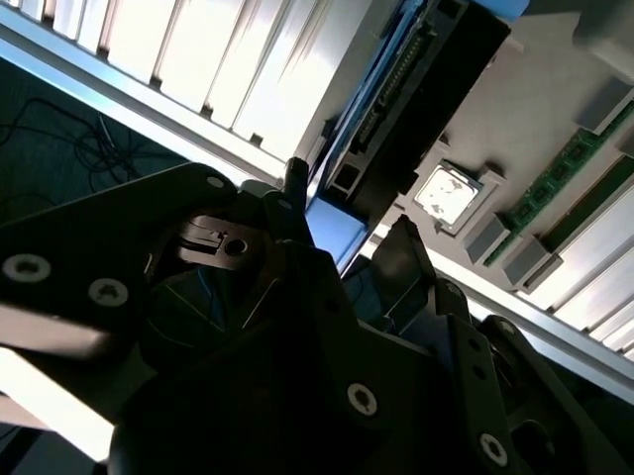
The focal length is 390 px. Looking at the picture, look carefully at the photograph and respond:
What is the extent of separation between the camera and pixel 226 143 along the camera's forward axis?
0.949 feet

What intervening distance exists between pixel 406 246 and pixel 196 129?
0.205m

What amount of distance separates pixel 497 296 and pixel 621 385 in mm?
159

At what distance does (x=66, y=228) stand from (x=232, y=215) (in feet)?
0.134

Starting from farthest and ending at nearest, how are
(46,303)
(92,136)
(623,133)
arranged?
(92,136), (623,133), (46,303)

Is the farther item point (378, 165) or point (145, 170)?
point (145, 170)

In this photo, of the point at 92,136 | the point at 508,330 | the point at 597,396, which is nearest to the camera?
the point at 508,330

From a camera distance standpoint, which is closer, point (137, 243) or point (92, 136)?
point (137, 243)

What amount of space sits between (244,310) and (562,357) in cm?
36.1

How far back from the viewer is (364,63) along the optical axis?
0.244m

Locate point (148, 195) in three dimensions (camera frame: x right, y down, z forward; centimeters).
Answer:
(-3.9, -0.9, 9.1)

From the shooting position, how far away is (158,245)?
0.087m

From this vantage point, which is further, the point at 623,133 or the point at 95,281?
the point at 623,133

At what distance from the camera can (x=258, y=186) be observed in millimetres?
123

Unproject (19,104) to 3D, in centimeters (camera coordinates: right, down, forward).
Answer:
(-88.5, -39.2, 115.6)

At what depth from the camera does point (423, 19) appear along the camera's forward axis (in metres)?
0.105

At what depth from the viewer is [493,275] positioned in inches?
12.32

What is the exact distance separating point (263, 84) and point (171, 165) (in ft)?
3.392

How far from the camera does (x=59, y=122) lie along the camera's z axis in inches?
46.18

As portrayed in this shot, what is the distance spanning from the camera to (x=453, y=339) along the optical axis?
0.305 feet

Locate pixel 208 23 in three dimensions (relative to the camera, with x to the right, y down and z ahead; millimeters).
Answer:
(-69, -137, 251)

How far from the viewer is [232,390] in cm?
6.5
